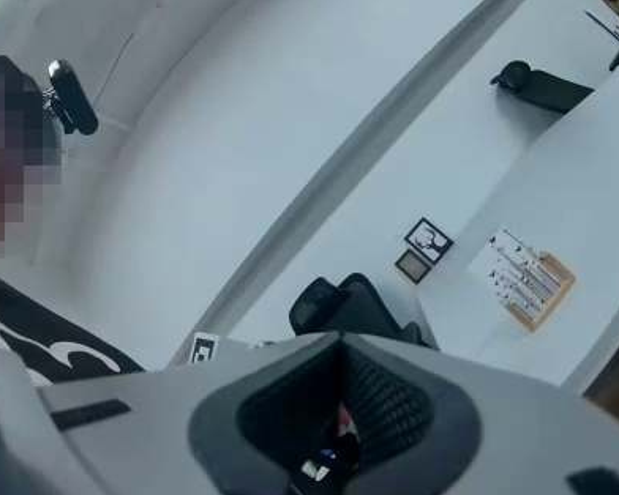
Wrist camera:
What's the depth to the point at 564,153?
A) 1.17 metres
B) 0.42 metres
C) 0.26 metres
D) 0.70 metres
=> B
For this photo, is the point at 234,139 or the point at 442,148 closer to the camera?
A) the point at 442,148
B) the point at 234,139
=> A
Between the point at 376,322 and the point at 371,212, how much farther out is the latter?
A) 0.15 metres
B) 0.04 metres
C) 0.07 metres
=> A
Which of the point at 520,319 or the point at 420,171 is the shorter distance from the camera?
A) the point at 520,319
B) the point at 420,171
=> A
